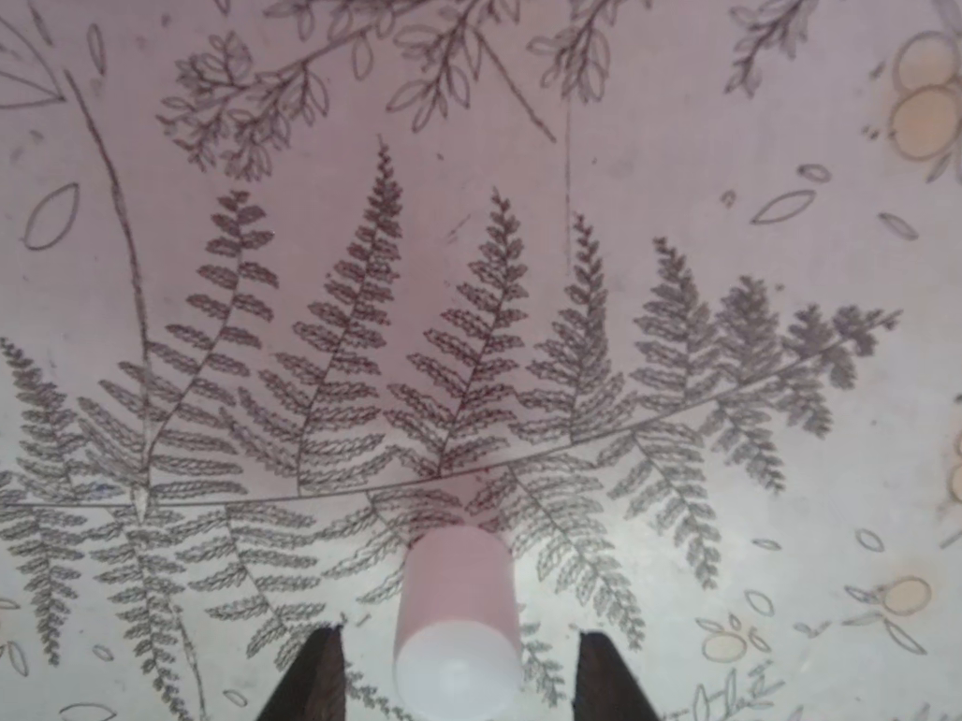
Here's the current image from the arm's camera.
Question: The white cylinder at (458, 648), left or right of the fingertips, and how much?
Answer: 0.3 centimetres left.

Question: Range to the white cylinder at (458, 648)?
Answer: 9.5 centimetres.

